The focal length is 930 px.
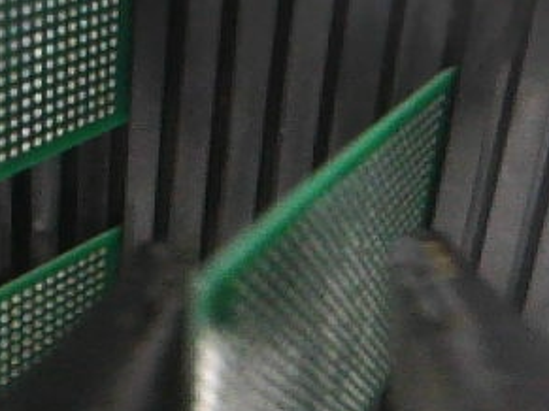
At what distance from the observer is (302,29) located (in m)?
0.153

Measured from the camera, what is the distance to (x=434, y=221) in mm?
165

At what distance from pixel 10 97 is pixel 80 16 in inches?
0.72

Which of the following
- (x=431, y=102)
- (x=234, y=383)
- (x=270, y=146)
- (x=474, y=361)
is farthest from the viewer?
(x=270, y=146)

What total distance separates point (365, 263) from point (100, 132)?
0.200 ft

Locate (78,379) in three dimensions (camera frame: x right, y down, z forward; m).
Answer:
(-0.017, 0.015, 0.082)

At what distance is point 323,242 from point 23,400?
49mm

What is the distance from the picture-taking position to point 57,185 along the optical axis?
180 mm

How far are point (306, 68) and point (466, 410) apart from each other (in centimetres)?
9.0

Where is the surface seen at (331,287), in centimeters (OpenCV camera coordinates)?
(0.8, 1.1, 12.7)

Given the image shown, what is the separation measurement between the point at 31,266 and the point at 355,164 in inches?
3.65

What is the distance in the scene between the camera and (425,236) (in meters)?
0.115

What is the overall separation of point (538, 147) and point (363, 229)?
0.137ft

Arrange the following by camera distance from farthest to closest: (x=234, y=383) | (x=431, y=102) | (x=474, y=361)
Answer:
(x=431, y=102)
(x=234, y=383)
(x=474, y=361)

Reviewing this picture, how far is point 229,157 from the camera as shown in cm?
17.1

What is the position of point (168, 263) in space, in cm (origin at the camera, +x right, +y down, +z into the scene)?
(-1.2, 0.6, 10.6)

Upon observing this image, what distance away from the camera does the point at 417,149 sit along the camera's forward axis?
0.146m

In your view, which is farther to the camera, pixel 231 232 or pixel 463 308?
pixel 231 232

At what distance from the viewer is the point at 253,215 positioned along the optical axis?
0.174 m

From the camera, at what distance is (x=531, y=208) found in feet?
0.527

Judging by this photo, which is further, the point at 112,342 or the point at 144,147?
the point at 144,147

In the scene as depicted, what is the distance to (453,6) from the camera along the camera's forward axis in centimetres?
14.8

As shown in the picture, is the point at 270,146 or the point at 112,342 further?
the point at 270,146
